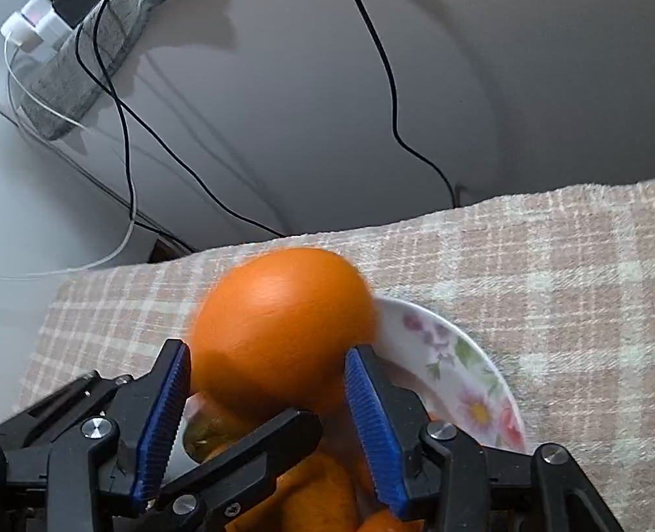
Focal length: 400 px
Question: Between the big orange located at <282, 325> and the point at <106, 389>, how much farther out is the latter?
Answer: 0.032 m

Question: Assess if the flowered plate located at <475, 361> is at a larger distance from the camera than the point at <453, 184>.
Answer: no

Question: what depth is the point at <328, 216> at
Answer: 0.498 m

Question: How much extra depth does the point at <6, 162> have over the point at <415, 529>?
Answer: 0.299 m

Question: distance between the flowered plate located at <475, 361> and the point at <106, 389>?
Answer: 0.147 m

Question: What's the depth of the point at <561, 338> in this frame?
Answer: 0.149 m

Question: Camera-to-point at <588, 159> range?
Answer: 0.315 m

